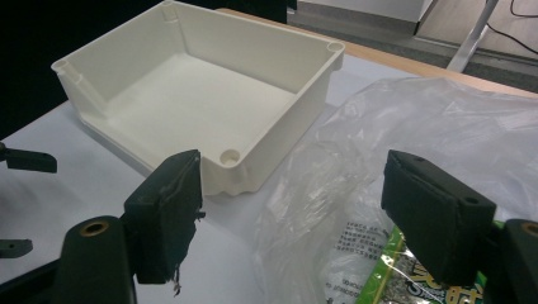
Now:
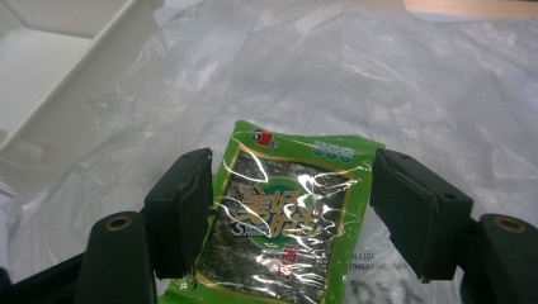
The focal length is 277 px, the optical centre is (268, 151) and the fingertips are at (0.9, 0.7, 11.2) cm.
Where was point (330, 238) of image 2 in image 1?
out of view
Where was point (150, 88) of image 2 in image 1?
[336, 137]
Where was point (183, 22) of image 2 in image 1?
[380, 91]
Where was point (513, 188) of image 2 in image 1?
out of view
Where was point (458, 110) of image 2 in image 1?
out of view
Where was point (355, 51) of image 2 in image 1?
out of view
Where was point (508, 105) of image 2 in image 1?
out of view
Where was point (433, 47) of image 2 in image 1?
out of view
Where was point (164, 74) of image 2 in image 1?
[351, 129]
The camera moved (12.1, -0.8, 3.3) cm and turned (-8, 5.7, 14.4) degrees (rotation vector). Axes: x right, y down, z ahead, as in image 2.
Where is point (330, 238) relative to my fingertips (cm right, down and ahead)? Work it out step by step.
Same point in image 1: out of view, so can't triangulate
Estimated depth ≈ 17.1 cm
Right of the camera = (x - centre x) · depth / focal length = (330 - 268) · 17.1 / 277 = 3.8 cm
Down from the camera = (y - centre y) · depth / focal length = (238 - 151) · 17.1 / 277 = 5.4 cm
From the fingertips = (right, down, depth) - fingertips = (3.8, 5.4, 17.1) - (0.9, 0.7, 11.2) = (2.9, 4.7, 5.9) cm
Between the fingers? no
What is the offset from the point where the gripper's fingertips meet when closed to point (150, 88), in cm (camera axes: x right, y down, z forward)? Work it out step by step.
Same point in image 1: (336, 137)
Lens distortion: small
With the camera's turn undone = (336, 137) rotated by (8, -5.7, -14.4) degrees = (298, 85)
Shift in x = 298 - 150 = 148 px
Pixels from centre = 298 - 268 = 30 px
Depth = (focal length · move right - pixels from centre · move ahead) / shift = (277 · 12.1 - 30 · 3.3) / 148 = (3351.7 - 99) / 148 = 3252.7 / 148 = 22.0 cm
Right of the camera ≈ -9.5 cm
Down from the camera ≈ -5.1 cm
From the fingertips = (right, down, depth) - fingertips = (-9.5, -5.1, 22.0) - (0.9, 0.7, 11.2) = (-10.4, -5.8, 10.8) cm
Between the fingers? no
